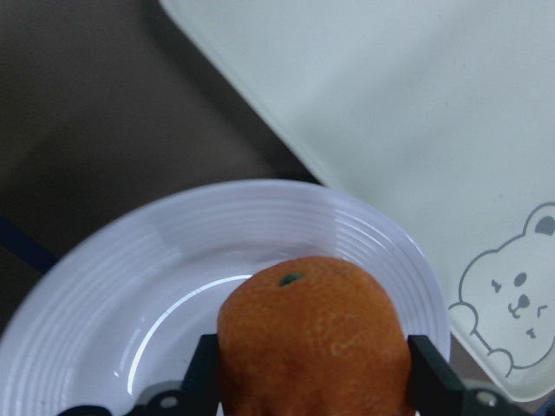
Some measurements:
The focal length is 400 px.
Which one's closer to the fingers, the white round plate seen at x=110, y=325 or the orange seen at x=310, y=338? The orange.
